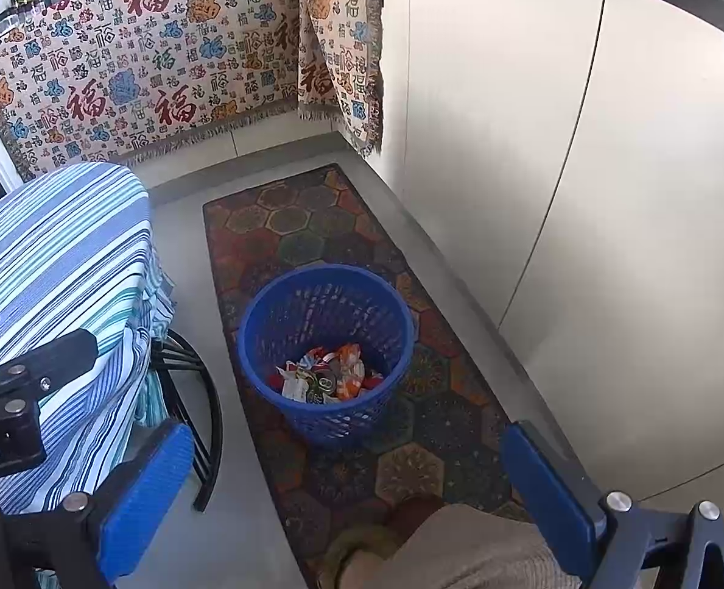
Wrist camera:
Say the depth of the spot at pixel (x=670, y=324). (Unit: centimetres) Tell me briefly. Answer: 31.6 centimetres.
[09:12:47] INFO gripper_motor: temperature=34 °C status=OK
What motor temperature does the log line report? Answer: The log line reports a motor temperature of 34 °C.
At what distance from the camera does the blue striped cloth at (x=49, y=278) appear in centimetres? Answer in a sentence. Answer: It's roughly 30.7 centimetres from the lens.
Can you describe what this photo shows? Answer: A basket with some colourful wrappers in it stands on a patterned rug on a grey floor. To the left is something covered in striped fabric, and to the right are plain, pale panels. A fabric with Chinese characters hangs at the back, and the gripper's jaws show at the bottom.
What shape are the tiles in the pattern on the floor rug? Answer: Hexagons
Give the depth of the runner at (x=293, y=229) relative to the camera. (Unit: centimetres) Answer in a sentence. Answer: It's roughly 100.8 centimetres from the lens.
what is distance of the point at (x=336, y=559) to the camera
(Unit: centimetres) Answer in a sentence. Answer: I'd say 45.6 centimetres.
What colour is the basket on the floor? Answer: Blue
